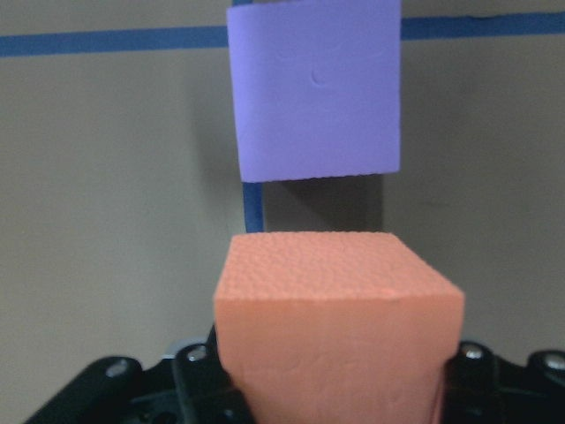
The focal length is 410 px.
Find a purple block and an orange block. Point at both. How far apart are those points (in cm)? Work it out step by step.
Purple block: pixel (316, 62), depth ≈ 14.1 cm
Orange block: pixel (338, 326), depth ≈ 9.6 cm
Gap across the image ≈ 7.8 cm
Depth gap = 14.1 − 9.6 = 4.5 cm
Straight-line distance = √(gap across the image² + depth gap²) = √(7.8² + 4.5²) = 9.0 cm
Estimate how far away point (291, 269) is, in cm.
11.2
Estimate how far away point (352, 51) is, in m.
0.140
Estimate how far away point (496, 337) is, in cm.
23.3
